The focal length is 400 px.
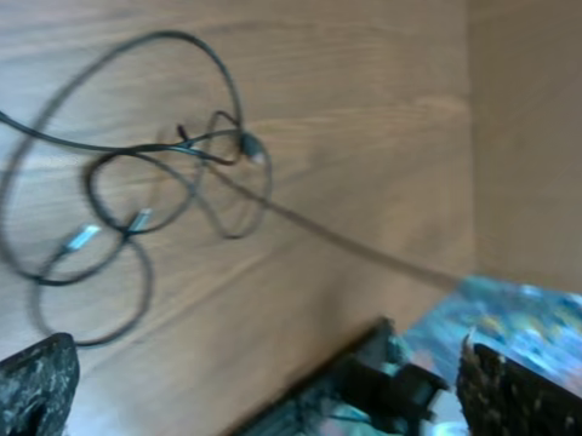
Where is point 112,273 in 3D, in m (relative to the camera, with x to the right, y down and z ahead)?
(-0.173, 0.053, 0.372)

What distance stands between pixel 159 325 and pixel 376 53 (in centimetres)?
52.3

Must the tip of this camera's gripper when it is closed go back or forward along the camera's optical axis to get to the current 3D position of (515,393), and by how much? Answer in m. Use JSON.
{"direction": "back", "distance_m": 0.020}

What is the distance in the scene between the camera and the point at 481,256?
976 millimetres

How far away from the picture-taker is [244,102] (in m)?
0.467

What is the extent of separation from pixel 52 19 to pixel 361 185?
1.519 feet

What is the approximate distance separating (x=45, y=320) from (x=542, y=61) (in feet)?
2.996

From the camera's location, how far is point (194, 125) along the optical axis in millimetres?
423

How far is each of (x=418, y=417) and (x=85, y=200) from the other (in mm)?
428

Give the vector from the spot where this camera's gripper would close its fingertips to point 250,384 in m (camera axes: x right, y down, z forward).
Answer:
(-0.047, 0.181, 0.409)

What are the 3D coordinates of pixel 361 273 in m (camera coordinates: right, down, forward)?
(0.117, 0.091, 0.658)

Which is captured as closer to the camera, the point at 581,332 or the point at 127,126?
the point at 127,126

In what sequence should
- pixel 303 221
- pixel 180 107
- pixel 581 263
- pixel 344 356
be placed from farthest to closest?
pixel 581 263 > pixel 344 356 > pixel 303 221 > pixel 180 107

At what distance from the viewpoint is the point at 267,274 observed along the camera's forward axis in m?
0.511

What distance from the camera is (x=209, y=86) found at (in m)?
0.432

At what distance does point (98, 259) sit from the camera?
1.188 feet

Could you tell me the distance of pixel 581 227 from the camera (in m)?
0.804

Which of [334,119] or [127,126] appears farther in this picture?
[334,119]

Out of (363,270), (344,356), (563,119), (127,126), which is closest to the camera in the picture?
(127,126)

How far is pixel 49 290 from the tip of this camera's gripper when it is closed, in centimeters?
31.7

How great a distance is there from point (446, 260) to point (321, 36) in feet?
1.837

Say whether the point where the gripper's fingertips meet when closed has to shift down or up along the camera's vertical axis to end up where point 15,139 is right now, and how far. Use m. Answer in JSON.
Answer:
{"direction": "up", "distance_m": 0.098}

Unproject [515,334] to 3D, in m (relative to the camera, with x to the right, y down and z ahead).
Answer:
(0.562, 0.293, 1.004)

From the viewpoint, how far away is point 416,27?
0.719 meters

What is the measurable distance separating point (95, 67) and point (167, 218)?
15.8 cm

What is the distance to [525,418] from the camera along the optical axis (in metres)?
0.073

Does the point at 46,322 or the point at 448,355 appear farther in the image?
the point at 448,355
